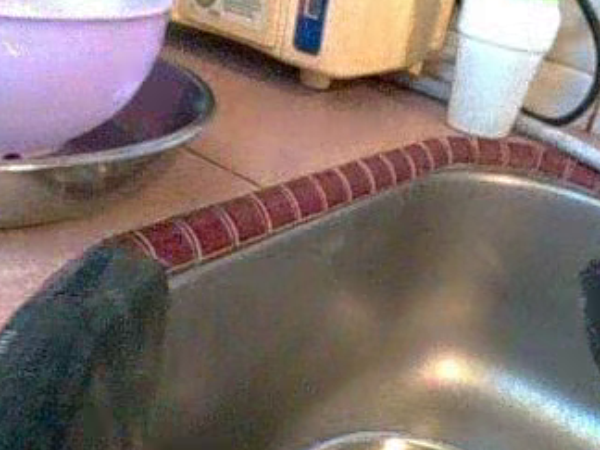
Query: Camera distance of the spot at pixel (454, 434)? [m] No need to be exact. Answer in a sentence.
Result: Seen from the camera, the spot at pixel (454, 434) lies at a depth of 0.40 metres.
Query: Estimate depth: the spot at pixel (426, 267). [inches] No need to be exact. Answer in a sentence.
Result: Seen from the camera, the spot at pixel (426, 267) lies at a depth of 16 inches.
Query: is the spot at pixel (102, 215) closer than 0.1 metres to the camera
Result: No
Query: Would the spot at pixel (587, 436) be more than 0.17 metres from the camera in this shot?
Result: Yes
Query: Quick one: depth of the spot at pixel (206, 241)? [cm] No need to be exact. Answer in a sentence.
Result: The spot at pixel (206, 241) has a depth from the camera of 27 centimetres.
